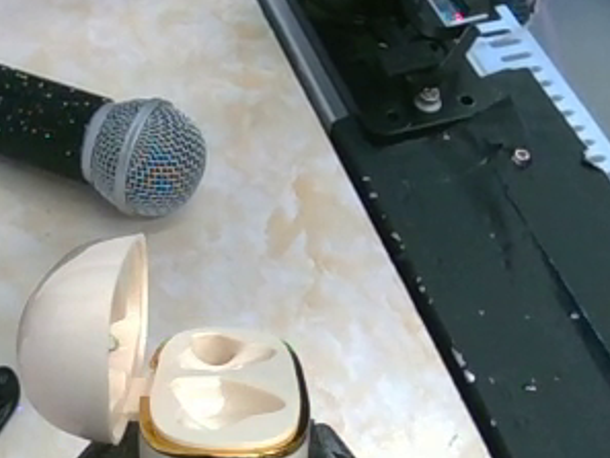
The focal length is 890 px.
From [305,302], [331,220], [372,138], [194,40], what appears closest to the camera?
[305,302]

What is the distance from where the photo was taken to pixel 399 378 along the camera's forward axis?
1.214 ft

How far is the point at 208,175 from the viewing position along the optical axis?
1.398 ft

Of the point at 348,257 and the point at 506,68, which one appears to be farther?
the point at 506,68

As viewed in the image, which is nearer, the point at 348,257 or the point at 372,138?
the point at 348,257

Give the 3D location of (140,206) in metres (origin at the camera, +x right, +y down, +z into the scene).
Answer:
(-0.072, -0.010, 0.384)

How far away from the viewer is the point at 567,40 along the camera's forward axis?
1.679ft

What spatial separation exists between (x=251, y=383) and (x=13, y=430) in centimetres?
25.2

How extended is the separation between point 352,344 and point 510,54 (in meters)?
0.205

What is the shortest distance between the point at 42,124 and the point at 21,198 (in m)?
0.039

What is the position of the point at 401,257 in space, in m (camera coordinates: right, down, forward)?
(0.043, 0.014, 0.410)

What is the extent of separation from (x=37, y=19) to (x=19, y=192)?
12.0 cm

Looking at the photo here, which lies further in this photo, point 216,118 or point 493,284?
point 216,118

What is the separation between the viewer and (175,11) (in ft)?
1.623

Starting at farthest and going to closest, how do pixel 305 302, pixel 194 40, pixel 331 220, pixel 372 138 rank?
pixel 194 40
pixel 372 138
pixel 331 220
pixel 305 302

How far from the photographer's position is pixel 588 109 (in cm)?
47.9

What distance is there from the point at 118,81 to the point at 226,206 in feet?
0.318

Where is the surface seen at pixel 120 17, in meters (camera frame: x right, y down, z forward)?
(-0.101, -0.113, 0.487)

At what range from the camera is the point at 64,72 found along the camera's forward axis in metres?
0.457

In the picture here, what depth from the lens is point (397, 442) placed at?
35.2 centimetres

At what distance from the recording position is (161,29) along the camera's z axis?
48.4 cm

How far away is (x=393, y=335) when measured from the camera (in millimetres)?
383

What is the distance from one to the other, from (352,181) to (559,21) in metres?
0.168
